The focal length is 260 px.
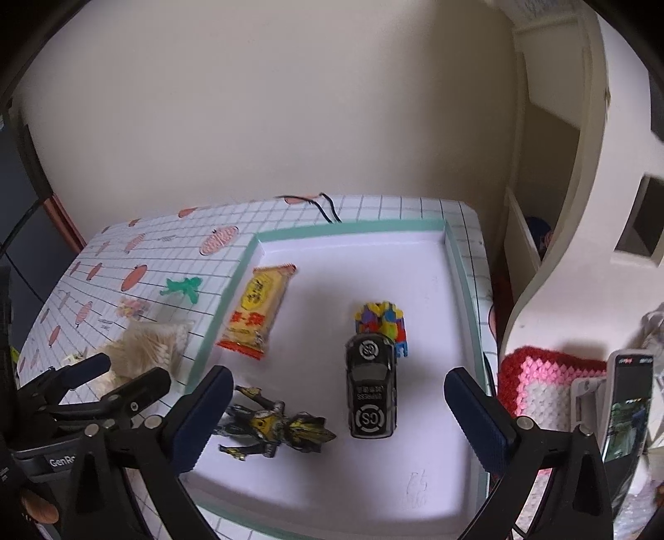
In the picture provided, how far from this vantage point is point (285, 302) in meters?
0.257

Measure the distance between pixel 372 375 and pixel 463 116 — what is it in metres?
0.385

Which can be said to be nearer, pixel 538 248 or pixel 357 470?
pixel 357 470

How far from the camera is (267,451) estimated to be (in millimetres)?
147

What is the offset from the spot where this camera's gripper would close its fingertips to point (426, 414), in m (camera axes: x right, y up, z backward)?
(0.065, -0.052, -0.035)

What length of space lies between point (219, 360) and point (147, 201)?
28.22 inches

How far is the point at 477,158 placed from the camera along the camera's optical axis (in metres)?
0.328

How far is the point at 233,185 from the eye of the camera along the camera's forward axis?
1.658ft

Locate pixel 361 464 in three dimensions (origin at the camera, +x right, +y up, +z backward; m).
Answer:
(0.017, -0.119, -0.150)

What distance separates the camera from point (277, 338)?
231 millimetres

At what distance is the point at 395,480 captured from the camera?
0.137 metres

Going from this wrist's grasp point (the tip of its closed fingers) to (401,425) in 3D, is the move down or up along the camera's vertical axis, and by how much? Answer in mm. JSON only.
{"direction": "down", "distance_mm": 59}

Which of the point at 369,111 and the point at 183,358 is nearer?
the point at 183,358

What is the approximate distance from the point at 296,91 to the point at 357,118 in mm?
113

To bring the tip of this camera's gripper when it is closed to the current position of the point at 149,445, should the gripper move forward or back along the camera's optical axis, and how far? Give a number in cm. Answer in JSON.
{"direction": "back", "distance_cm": 8.0}

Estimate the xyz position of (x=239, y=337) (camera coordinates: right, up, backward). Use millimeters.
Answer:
(-87, -39, -216)

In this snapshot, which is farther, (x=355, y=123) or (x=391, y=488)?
(x=355, y=123)

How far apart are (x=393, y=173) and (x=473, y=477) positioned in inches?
17.06

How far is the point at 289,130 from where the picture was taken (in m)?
0.383

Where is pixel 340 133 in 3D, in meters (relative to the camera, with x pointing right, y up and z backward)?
(0.005, 0.267, -0.369)

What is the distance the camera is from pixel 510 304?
0.355 m

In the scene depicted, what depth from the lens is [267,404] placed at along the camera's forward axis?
173mm

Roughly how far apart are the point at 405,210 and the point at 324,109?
0.718ft

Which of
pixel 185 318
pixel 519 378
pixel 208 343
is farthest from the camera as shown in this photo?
pixel 185 318

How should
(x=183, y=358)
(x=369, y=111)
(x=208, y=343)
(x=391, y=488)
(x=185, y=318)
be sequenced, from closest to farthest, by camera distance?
(x=391, y=488), (x=208, y=343), (x=183, y=358), (x=185, y=318), (x=369, y=111)

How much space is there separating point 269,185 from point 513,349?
50.5 centimetres

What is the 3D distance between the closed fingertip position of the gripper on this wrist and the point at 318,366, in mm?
82
